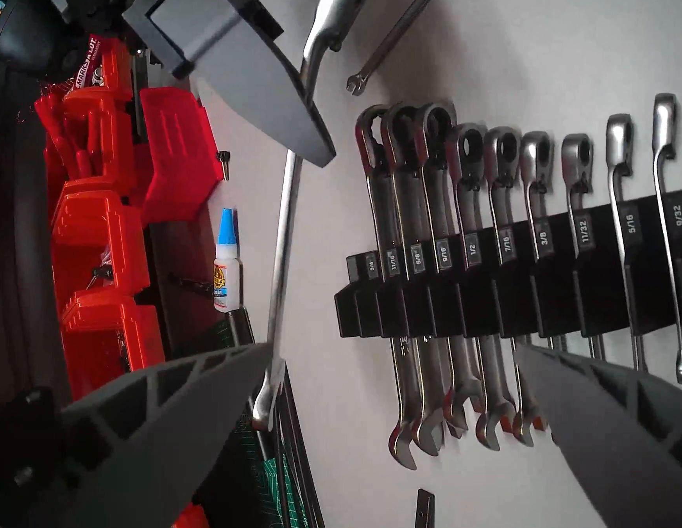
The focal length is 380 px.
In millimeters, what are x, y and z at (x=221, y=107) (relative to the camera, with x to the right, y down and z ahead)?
(-138, -175, 425)

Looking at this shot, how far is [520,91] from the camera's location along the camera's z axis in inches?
7.19

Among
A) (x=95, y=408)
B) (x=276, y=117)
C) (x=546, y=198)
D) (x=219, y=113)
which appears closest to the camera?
(x=95, y=408)

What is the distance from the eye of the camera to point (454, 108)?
0.698ft

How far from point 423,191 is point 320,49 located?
0.380 ft

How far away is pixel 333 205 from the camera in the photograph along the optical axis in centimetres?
29.9

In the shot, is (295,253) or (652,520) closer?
(652,520)

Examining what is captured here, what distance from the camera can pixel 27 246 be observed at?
46.9cm

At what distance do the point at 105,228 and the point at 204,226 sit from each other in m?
0.109

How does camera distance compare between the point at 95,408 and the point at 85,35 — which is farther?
the point at 85,35

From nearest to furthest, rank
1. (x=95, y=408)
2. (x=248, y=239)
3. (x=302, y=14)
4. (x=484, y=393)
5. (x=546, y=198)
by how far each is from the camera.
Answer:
(x=95, y=408) → (x=546, y=198) → (x=484, y=393) → (x=302, y=14) → (x=248, y=239)

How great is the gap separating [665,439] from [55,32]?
0.762 ft

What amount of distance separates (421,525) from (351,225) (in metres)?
0.224

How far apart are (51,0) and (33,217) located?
1.489 feet

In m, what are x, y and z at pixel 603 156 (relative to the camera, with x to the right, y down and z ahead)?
(0.122, -0.050, 0.157)

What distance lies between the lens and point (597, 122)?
0.157 m

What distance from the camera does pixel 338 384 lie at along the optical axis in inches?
12.42

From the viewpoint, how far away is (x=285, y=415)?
14.55 inches

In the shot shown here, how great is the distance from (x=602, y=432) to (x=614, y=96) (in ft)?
0.520

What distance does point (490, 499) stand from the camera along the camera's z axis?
21.9 cm

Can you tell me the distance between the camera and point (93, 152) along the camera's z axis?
36.2cm

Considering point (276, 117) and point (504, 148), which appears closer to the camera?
point (276, 117)

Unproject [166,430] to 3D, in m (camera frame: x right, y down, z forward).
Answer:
(-0.037, 0.035, 0.080)
